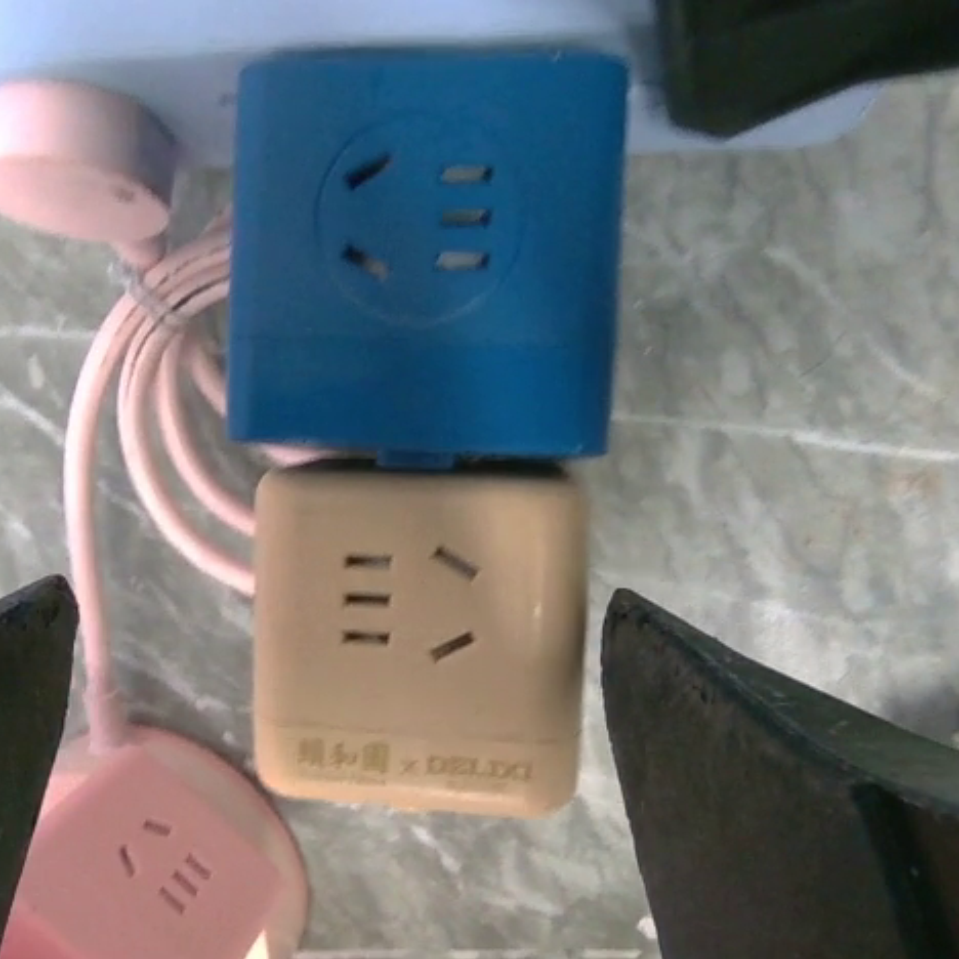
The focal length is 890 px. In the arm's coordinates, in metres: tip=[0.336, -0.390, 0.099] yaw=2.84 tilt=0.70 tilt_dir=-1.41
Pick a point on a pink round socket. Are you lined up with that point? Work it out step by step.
Pink round socket: at (72, 148)
Where the gripper would land, going straight down: (338, 601)
Offset right in the image ≈ -0.057 m
Offset up in the image ≈ 0.075 m
Image right, in the arm's axes = (cos(yaw), sin(yaw)) = (cos(2.84), sin(2.84)) = (-0.955, 0.297)
Image up, in the arm's axes = (-sin(yaw), cos(yaw)) = (-0.297, -0.955)
Move = offset right · image right + offset up · image up = -0.057 · (-0.955, 0.297) + 0.075 · (-0.297, -0.955) = (0.032, -0.089) m
Target = tip + move = (0.336, -0.390) + (0.032, -0.089) = (0.368, -0.479) m
Length of the move = √(0.032² + (-0.089)²) = 0.095 m
Lined up (within 0.02 m)? 0.095 ≥ 0.02, so no
